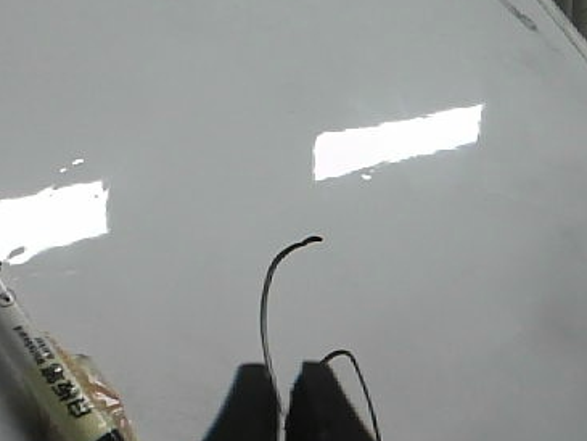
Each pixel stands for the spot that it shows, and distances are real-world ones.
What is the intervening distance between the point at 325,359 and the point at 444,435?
6.4cm

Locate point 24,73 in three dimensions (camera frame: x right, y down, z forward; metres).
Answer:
(-0.120, -0.066, 0.352)

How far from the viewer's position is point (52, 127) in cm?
34.3

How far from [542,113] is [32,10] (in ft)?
1.162

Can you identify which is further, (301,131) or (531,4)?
(531,4)

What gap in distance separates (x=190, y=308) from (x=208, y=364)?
0.025m

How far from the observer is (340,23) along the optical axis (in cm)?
49.7

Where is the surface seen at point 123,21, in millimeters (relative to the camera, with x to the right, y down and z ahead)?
(-87, -101, 401)

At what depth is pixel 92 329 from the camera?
300mm

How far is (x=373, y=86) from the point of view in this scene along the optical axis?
476mm

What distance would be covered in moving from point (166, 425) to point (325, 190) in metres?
0.155

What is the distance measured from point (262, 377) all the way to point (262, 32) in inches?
14.43

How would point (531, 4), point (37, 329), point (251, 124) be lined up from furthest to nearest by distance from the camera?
point (531, 4), point (251, 124), point (37, 329)

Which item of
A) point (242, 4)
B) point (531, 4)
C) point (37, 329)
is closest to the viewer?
point (37, 329)

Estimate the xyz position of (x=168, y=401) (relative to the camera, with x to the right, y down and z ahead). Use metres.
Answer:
(-0.047, 0.068, 0.300)

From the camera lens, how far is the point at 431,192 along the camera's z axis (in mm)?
444

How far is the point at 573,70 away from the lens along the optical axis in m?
0.631

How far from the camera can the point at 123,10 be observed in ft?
1.329

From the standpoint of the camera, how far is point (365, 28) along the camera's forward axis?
0.508m

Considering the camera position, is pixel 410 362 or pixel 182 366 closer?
pixel 182 366

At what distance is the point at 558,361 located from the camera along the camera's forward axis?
42.0cm

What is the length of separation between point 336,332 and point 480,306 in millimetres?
95
